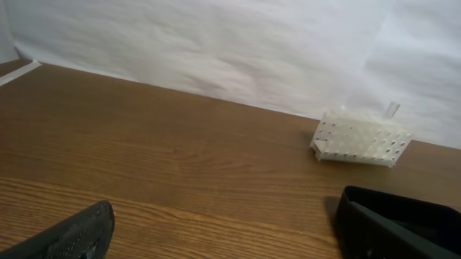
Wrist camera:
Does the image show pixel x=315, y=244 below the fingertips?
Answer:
yes
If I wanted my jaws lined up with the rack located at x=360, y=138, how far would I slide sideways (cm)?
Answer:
24 centimeters to the right
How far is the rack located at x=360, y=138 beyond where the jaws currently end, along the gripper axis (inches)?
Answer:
13 inches
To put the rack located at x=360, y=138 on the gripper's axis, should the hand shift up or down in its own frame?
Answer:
down
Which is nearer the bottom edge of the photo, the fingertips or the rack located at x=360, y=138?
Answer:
the fingertips
